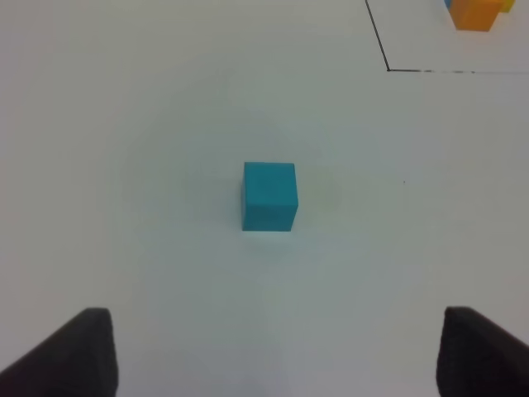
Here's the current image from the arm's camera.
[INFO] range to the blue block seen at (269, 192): 37.0 cm.
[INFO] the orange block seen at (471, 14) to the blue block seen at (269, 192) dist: 35.0 cm.
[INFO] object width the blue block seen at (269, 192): 4.2 cm.
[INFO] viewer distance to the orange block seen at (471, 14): 55.5 cm.
